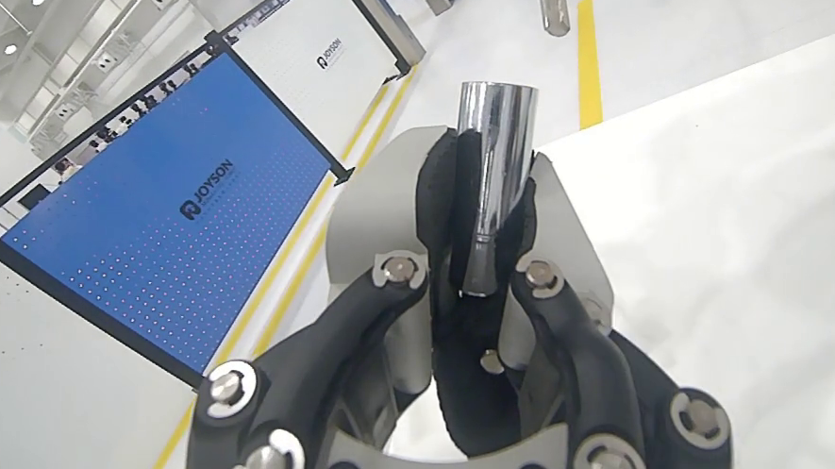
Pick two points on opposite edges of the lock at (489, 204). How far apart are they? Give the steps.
Physical span ≈ 4.8 cm
Opposite edges: (482, 298), (499, 82)
Span in pixels = √((499 - 482)² + (298 - 82)²) = 217 px
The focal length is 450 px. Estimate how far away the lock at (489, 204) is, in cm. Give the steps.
Depth = focal length · physical span / span in pixels = 450 · 4.8 / 217 = 10.0 cm
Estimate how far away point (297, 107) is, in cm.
299.5
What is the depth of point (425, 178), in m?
0.10
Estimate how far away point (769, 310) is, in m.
0.36
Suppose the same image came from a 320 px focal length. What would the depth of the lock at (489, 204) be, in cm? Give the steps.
Depth = focal length · physical span / span in pixels = 320 · 4.8 / 217 = 7.1 cm
